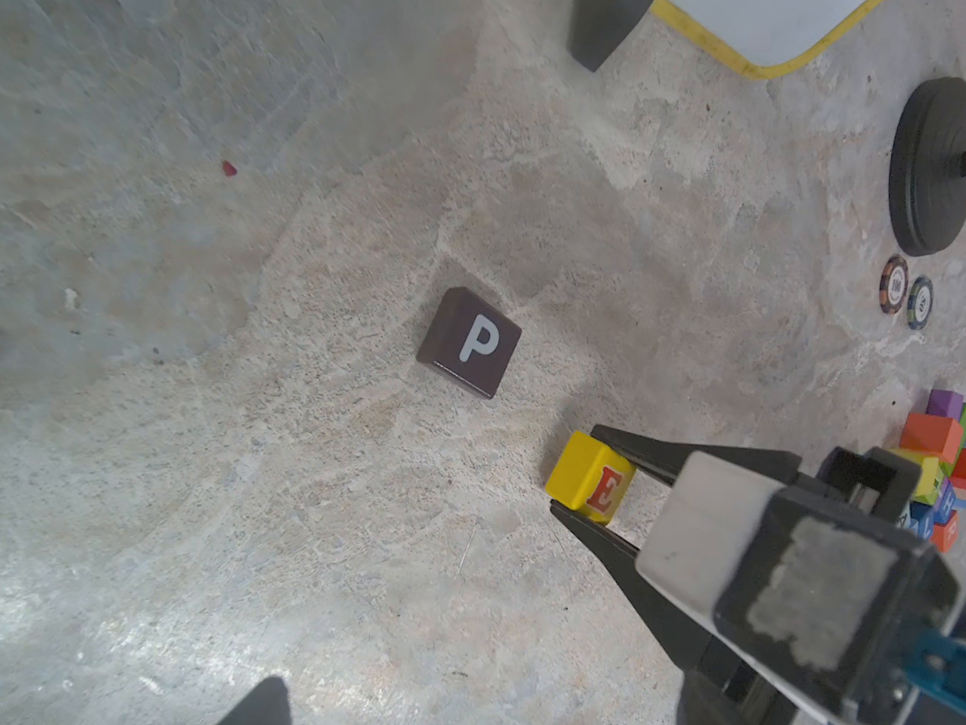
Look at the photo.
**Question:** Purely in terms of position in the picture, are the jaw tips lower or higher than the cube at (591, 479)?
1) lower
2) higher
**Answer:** 1

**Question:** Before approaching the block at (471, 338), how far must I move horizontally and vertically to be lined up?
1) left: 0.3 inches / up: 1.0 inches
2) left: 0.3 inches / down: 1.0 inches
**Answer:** 1

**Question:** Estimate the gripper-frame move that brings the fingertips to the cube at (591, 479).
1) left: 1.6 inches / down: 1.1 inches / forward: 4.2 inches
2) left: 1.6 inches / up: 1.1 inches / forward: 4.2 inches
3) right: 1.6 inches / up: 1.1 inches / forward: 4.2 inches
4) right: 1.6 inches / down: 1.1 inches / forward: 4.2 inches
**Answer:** 4

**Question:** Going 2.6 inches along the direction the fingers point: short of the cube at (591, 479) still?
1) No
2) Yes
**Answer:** 2

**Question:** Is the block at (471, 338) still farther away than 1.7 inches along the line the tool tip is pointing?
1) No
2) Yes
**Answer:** 2

